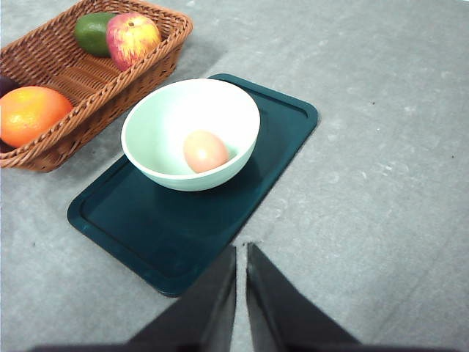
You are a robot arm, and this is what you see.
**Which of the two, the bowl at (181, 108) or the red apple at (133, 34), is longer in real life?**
the bowl

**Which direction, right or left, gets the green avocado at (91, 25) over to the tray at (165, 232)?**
right

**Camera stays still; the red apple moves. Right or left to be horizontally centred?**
right

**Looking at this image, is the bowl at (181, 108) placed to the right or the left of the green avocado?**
right

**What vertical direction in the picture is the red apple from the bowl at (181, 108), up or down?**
up

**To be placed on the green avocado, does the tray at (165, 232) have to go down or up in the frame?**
up

